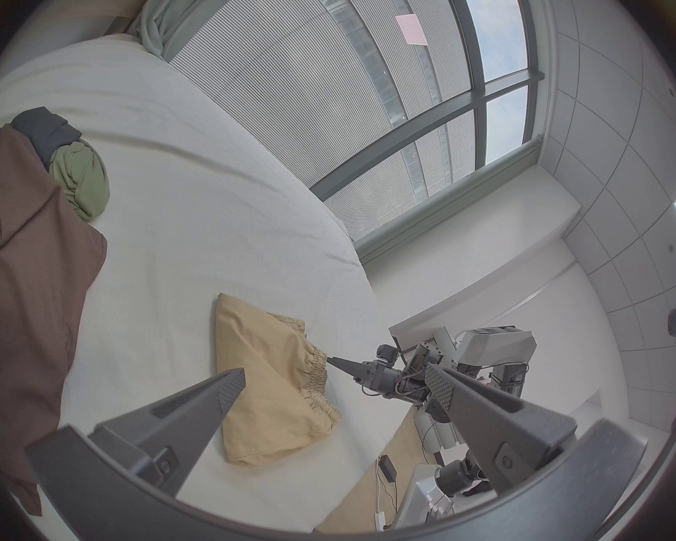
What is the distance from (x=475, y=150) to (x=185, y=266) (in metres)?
2.386

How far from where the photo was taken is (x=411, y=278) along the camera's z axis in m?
2.050

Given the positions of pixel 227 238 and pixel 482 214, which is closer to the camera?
pixel 227 238

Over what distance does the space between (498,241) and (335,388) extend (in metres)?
2.203

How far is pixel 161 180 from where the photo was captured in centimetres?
27.4

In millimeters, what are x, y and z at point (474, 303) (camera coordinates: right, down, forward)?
(1761, 419, 2181)

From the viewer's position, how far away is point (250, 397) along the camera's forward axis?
0.213 metres

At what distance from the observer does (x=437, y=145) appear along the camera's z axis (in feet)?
4.504

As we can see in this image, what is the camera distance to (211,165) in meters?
0.442

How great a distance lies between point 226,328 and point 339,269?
0.715 m

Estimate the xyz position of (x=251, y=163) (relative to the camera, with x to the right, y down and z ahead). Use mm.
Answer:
(-342, -428, 677)

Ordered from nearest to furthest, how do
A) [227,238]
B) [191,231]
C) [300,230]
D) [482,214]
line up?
[191,231], [227,238], [300,230], [482,214]

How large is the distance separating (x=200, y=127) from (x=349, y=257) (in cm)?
102.0

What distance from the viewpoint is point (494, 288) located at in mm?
2104

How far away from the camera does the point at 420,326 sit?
2.393 meters

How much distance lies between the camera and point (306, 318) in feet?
1.630

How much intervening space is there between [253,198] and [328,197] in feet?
3.228

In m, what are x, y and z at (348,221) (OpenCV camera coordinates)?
(0.096, -0.458, 1.791)

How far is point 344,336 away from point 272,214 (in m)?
0.479

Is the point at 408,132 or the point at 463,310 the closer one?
the point at 408,132

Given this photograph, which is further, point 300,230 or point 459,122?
point 459,122

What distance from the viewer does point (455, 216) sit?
1.978m

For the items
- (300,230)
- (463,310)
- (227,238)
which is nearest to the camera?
(227,238)
